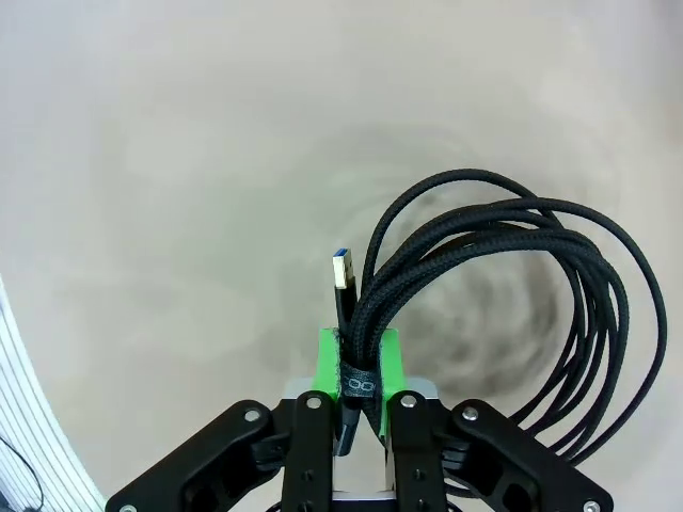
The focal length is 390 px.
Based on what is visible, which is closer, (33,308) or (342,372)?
(342,372)

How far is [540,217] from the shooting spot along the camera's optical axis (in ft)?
0.445

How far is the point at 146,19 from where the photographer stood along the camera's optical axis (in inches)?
6.50

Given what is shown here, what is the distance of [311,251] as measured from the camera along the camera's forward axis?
186 millimetres

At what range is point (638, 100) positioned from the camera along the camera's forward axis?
0.538 ft

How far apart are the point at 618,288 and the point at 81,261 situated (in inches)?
10.69

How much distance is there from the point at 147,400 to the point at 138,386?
0.010m

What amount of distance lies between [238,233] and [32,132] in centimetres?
16.2

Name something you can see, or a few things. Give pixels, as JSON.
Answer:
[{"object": "coiled black braided cable", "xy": [512, 236]}]

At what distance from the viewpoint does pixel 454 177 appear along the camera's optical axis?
163mm

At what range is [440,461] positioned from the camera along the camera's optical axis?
0.081 meters

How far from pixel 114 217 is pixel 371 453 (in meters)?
0.198

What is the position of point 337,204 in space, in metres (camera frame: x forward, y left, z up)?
(0.182, 0.003, 0.029)

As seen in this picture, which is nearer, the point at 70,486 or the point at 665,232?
the point at 665,232

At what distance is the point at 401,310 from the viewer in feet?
0.622

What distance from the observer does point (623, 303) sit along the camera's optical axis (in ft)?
0.415

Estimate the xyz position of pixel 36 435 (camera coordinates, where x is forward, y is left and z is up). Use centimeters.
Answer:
(22.0, 25.0, -13.8)
